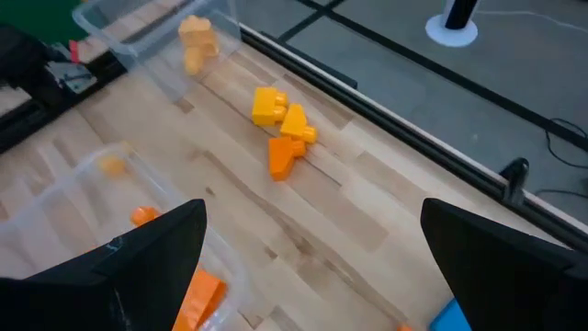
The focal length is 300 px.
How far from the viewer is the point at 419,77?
1.670m

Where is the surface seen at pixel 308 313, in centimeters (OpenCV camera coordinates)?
(1.9, 19.4, 38.4)

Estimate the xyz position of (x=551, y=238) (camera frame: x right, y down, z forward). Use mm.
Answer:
(351, 102, 401)

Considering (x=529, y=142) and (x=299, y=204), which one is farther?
(x=529, y=142)

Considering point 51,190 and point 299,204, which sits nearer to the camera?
point 299,204

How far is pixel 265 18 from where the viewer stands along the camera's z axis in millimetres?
2064

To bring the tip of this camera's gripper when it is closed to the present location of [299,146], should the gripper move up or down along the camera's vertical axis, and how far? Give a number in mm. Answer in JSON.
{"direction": "up", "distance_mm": 45}

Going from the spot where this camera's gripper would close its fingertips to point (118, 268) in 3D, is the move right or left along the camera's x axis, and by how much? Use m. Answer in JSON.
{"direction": "left", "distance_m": 0.046}

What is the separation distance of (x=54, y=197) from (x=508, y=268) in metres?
0.632

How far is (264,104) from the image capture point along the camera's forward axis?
525 mm

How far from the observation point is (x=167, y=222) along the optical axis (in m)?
0.082

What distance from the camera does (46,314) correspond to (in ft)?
0.142

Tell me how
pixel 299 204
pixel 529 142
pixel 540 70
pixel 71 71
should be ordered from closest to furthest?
pixel 299 204 → pixel 71 71 → pixel 529 142 → pixel 540 70

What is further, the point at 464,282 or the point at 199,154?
the point at 199,154

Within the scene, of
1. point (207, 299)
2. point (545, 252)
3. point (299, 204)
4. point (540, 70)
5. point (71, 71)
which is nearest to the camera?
point (545, 252)

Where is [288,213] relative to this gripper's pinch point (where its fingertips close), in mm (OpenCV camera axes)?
(-17, 58, 345)

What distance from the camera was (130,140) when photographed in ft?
1.809

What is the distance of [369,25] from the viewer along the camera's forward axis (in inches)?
75.97

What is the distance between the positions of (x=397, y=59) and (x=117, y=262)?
75.81 inches

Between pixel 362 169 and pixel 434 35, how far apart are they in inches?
67.84

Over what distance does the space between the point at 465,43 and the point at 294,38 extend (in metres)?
1.034

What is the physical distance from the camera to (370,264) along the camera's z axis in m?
0.407

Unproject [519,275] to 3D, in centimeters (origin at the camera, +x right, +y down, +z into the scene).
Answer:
(5.2, 2.6, 6.8)

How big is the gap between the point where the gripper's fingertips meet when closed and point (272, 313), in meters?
0.333

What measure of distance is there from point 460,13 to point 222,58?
166.5 cm

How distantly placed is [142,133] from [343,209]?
39.2cm

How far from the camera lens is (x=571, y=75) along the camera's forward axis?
1.576 metres
